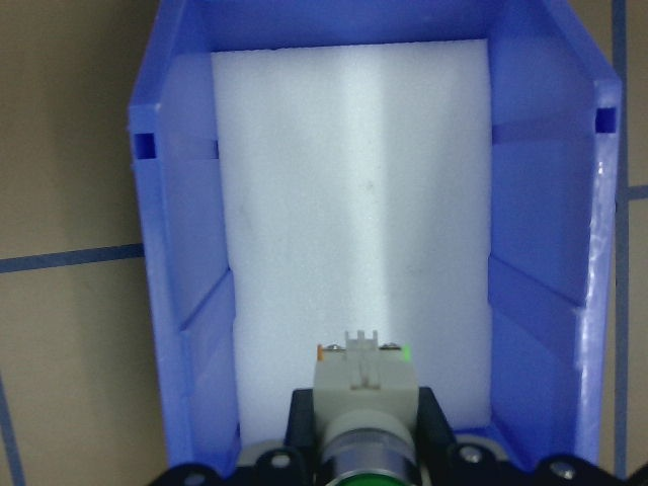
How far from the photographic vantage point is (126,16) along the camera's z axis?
0.31m

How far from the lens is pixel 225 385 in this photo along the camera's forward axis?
1.006ft

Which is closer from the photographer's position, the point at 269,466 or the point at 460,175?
the point at 269,466

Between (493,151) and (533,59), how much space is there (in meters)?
0.07

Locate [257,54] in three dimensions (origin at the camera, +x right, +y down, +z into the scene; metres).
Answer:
(-0.046, -0.124, 0.309)

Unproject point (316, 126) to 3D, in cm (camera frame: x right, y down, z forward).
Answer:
(-0.8, -7.9, 31.8)

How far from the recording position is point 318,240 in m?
0.33

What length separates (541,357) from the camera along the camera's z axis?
0.28 metres

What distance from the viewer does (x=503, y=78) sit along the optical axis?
0.971 ft

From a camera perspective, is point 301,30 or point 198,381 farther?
point 301,30

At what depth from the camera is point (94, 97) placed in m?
0.32

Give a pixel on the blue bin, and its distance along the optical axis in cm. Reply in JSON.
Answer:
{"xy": [375, 254], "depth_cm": 33.4}

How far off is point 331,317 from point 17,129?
0.25 m

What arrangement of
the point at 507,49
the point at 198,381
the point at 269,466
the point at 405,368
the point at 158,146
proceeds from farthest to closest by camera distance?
the point at 507,49 → the point at 198,381 → the point at 158,146 → the point at 405,368 → the point at 269,466

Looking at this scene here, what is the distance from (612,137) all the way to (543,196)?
2.13 inches

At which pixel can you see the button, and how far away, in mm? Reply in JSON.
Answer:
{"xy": [365, 390], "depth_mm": 142}

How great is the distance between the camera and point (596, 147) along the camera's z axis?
21.5 cm

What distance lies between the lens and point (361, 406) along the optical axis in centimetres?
14.1

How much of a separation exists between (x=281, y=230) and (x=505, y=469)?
0.24 m
